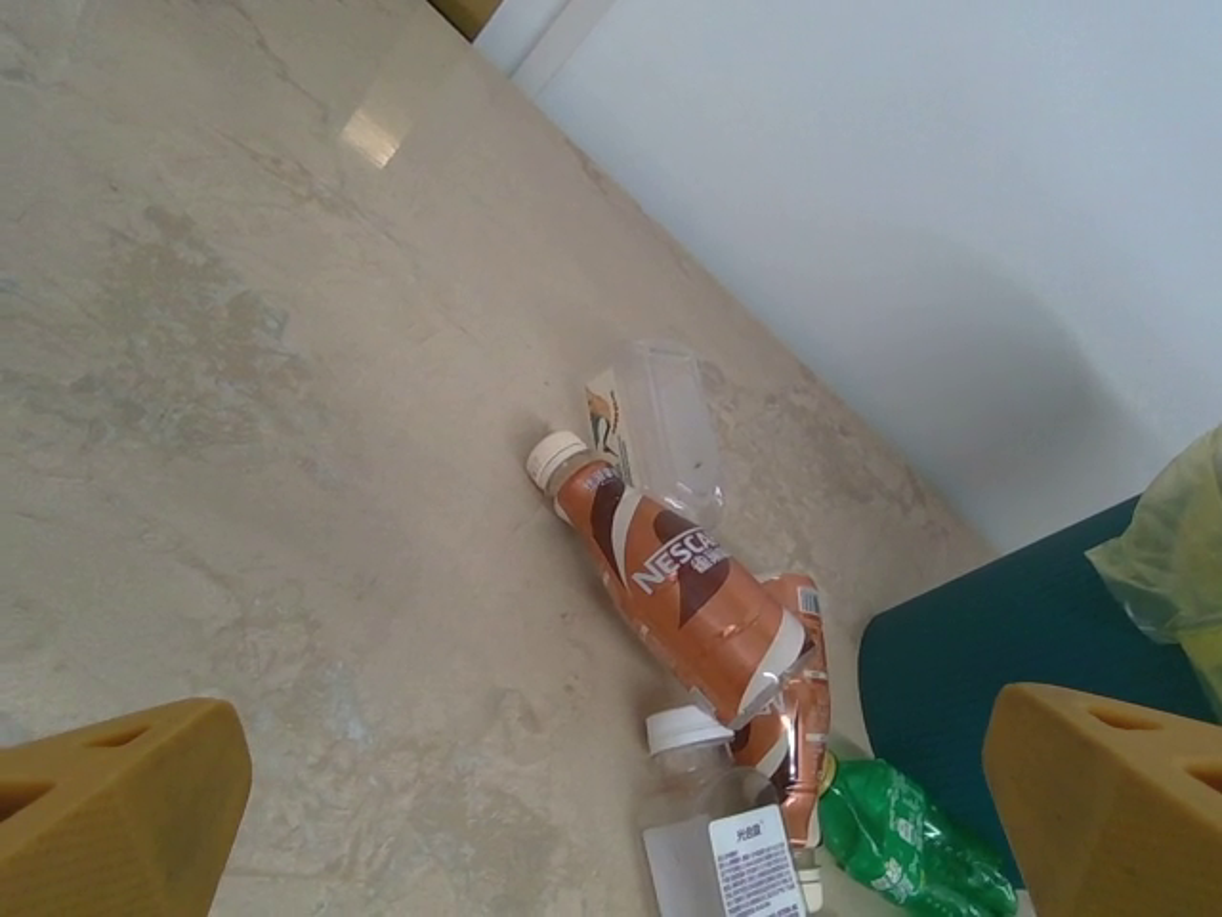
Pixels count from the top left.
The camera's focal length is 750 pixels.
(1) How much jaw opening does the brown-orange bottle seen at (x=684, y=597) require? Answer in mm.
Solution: 52 mm
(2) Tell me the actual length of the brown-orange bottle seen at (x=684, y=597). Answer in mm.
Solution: 166 mm
